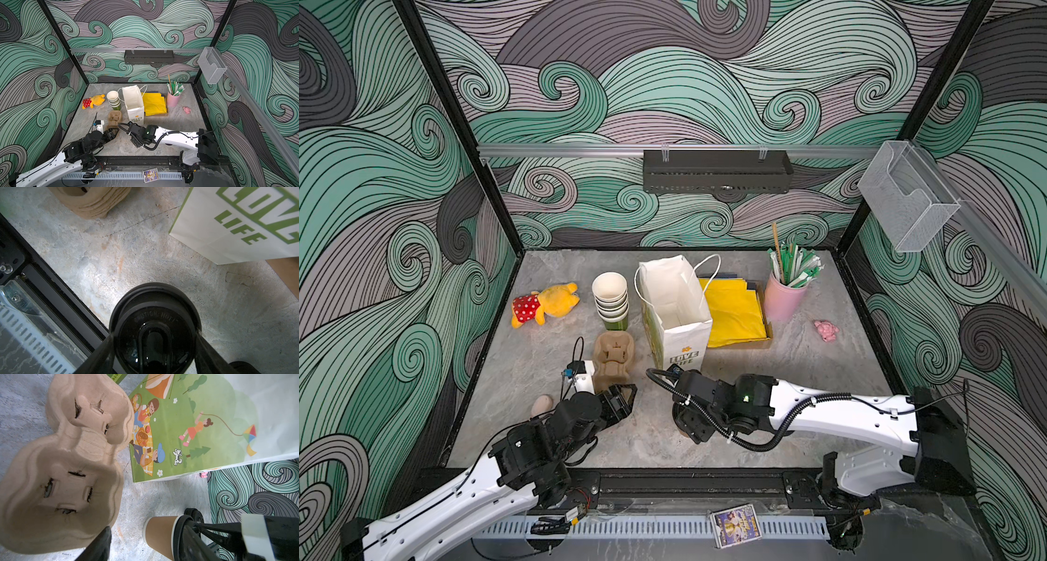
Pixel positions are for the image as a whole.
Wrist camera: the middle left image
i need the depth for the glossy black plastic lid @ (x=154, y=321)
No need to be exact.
8 centimeters.
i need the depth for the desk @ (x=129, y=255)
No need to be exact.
20 centimeters.
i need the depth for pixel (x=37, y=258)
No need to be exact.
19 centimeters.
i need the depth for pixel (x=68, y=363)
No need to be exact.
19 centimeters.
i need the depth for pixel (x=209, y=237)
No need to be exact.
13 centimeters.
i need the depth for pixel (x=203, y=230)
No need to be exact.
13 centimeters.
